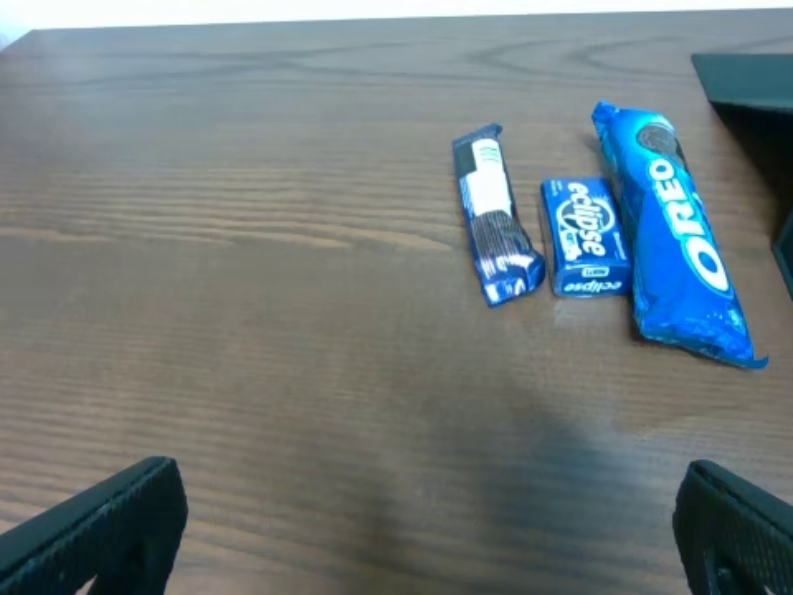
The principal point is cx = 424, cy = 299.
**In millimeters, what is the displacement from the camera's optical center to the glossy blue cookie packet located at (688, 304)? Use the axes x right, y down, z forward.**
(115, 3, 233)

